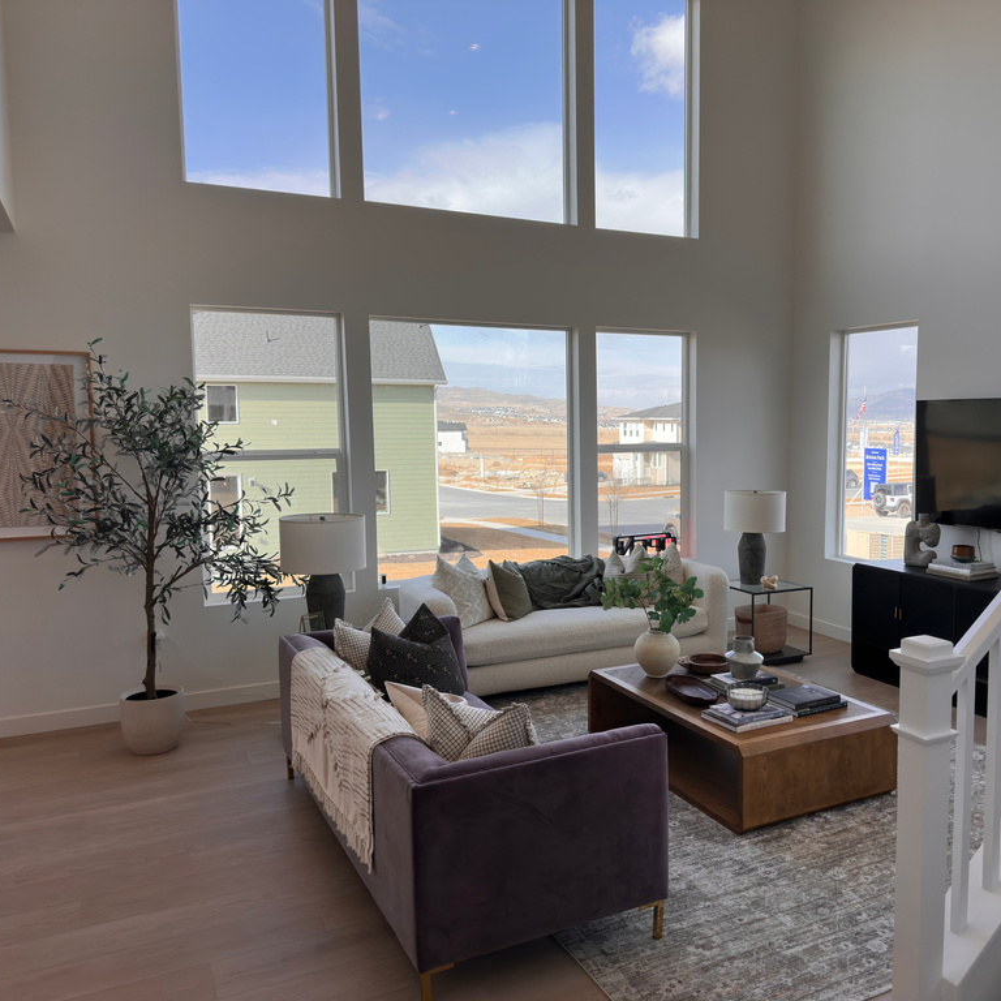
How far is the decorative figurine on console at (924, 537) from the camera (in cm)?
535.5
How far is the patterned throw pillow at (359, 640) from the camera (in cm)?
358.8
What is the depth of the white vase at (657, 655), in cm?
404.3
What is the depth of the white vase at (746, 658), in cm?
390.0
